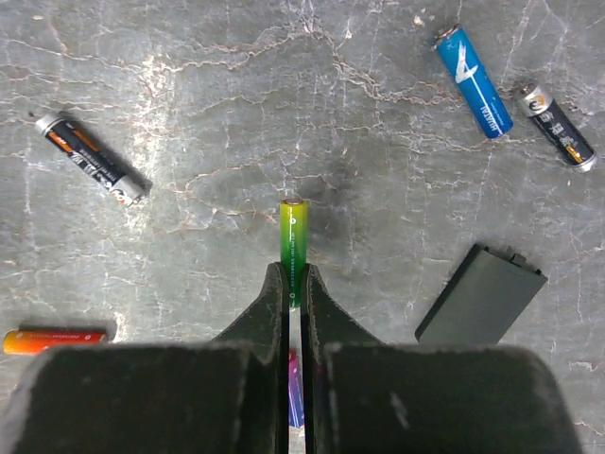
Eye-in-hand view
Between the orange battery seen at x=20, y=342 and the green battery seen at x=293, y=208, the object deeper in the scene is the orange battery.
The distance from the blue battery seen at x=452, y=44 to the orange battery seen at x=20, y=342 is 8.5 in.
The actual length of the blue battery seen at x=452, y=44 is close to 1.7 in.
The dark battery seen at x=536, y=101 has a depth from the camera of 5.2 in.
Measured from the camera, the blue battery seen at x=452, y=44 is 4.9 in away.
